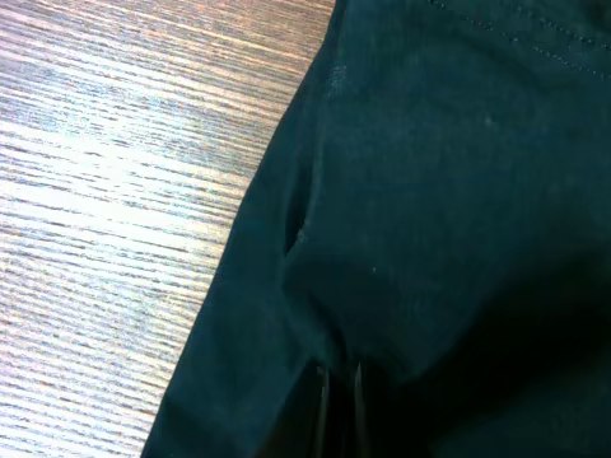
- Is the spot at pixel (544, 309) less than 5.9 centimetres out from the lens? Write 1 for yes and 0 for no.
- 0
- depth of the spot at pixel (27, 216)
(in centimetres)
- About 11 centimetres.
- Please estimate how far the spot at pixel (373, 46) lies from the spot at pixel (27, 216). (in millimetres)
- 97 millimetres or so.
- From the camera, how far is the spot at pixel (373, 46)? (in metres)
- I'd estimate 0.11 metres.
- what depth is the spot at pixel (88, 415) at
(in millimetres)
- Somewhere near 103 millimetres.
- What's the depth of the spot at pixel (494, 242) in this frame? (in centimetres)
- Approximately 11 centimetres.
